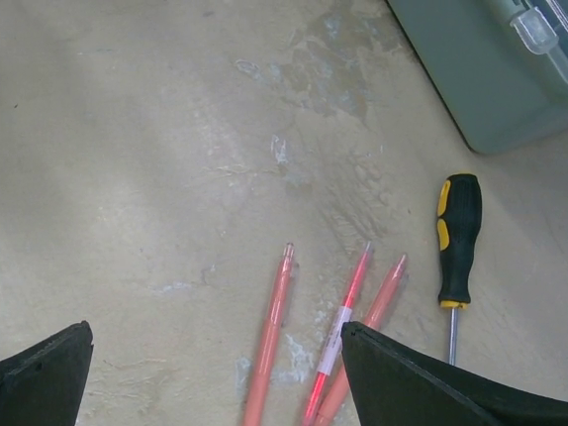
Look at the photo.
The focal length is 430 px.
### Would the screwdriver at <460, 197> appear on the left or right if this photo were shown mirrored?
left

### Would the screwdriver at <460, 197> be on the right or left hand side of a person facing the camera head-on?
left

